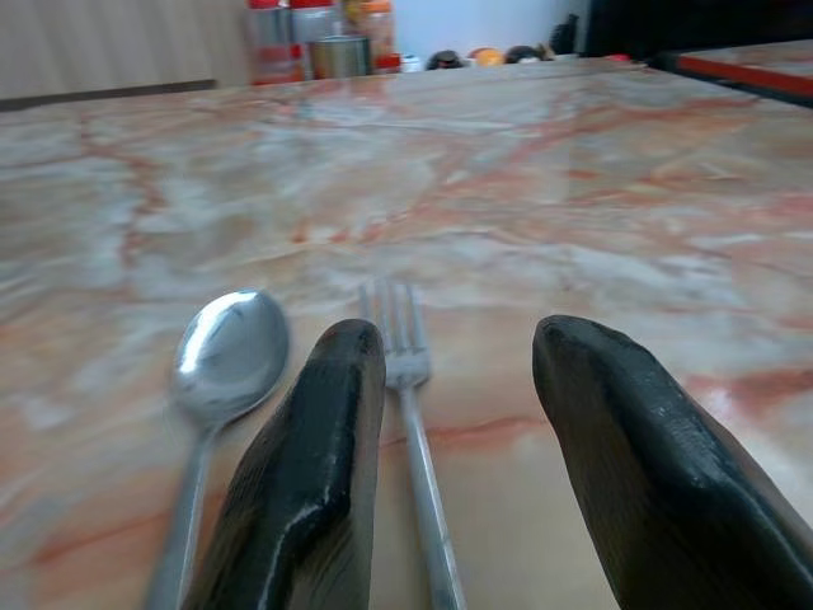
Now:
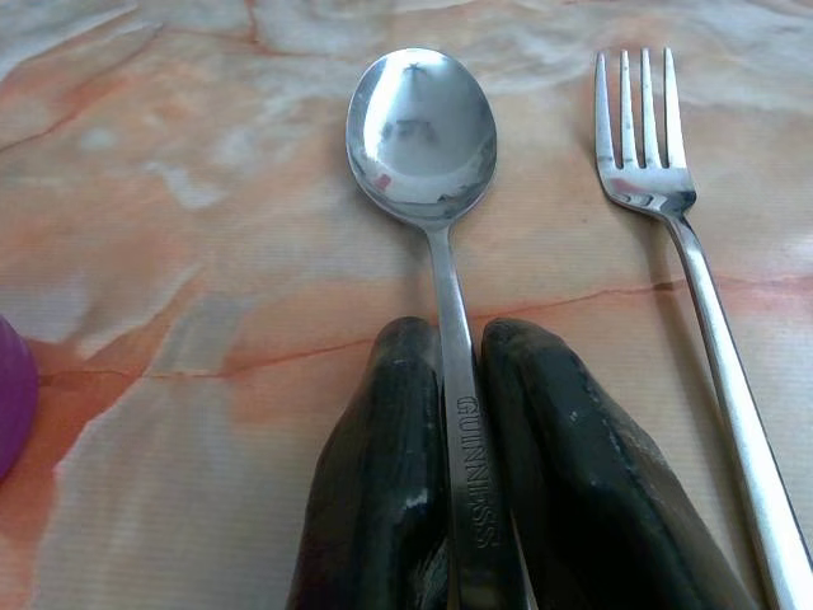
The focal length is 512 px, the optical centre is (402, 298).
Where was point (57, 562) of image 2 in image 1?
out of view
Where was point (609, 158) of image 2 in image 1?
hidden
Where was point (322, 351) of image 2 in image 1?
[126, 528]
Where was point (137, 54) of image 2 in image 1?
[24, 311]
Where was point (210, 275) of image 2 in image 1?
[43, 480]
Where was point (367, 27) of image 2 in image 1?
[217, 276]
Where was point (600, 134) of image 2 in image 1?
hidden
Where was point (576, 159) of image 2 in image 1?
hidden
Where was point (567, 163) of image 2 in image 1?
hidden
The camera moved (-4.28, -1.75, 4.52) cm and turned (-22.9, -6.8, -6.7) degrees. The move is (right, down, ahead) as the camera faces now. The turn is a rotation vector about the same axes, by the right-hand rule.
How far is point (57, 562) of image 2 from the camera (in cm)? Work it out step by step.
Match in image 1: out of view, so can't triangulate
Depth ≈ 9.3 cm
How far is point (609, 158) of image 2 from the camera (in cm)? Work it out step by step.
Match in image 1: hidden, so can't triangulate
Depth ≈ 14.1 cm
